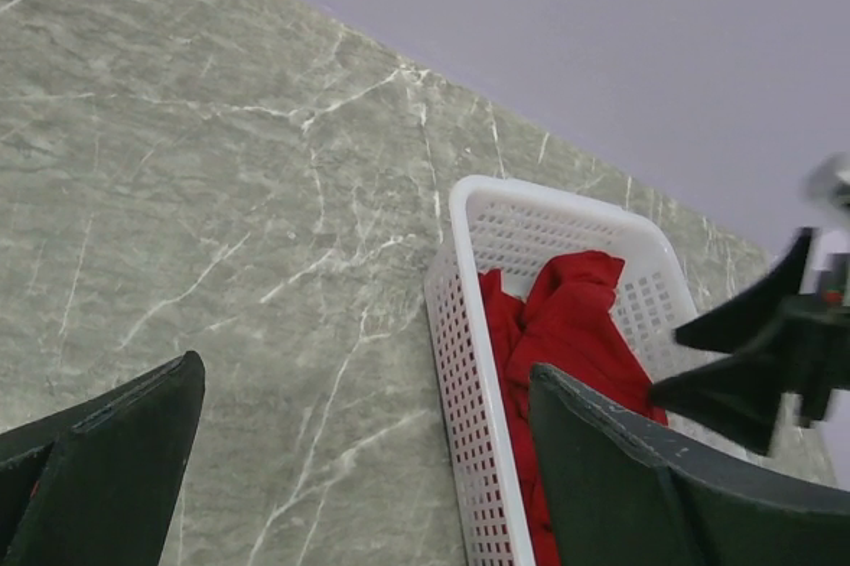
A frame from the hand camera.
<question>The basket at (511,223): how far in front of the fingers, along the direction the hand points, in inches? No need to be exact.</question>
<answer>11 inches in the pointing direction.</answer>
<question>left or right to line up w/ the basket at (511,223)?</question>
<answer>Right for the basket at (511,223).</answer>
